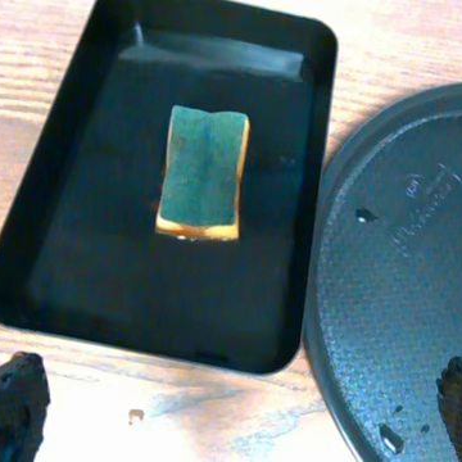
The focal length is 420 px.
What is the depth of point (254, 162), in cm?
32.3
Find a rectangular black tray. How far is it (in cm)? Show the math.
Location: (62, 257)
Endpoints: (36, 147), (315, 202)
Apparent span = √((315 − 36)² + (202 − 147)²) = 284 px
Actual span ≈ 19.2 cm
Depth = focal length × actual span / apparent span = 420 × 19.2 / 284 = 28.4 cm
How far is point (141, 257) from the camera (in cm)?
29.0
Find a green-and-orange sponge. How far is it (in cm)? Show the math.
Location: (203, 172)
Endpoints: (196, 239), (210, 112)
Apparent span = √((210 − 196)² + (239 − 112)²) = 128 px
Actual span ≈ 9.2 cm
Depth = focal length × actual span / apparent span = 420 × 9.2 / 128 = 30.2 cm
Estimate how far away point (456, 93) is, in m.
0.347
